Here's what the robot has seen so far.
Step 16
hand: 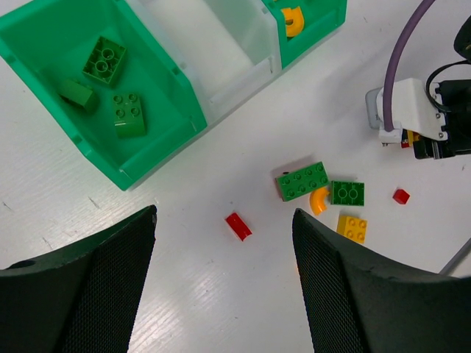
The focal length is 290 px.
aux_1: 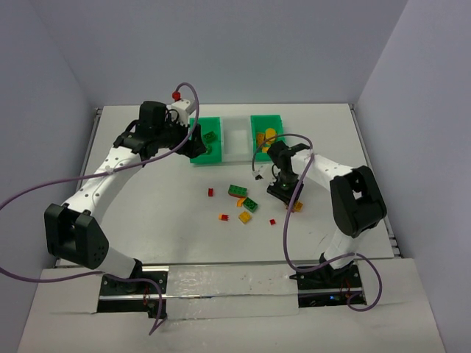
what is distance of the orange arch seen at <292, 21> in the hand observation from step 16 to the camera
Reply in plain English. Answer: 15.4 inches.
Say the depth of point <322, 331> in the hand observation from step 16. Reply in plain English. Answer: Depth: 3.8 inches.
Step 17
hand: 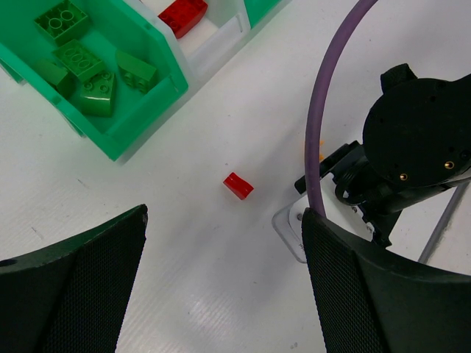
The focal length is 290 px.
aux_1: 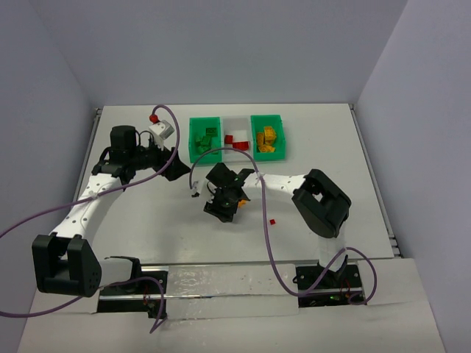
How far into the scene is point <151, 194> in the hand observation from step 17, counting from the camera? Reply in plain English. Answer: 12.8 inches from the camera.
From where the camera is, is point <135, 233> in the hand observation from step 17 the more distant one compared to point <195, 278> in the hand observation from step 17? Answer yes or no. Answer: no
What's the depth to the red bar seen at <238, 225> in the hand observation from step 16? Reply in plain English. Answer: 13.9 inches or so.
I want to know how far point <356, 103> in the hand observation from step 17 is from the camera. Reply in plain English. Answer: Its depth is about 16.6 inches.
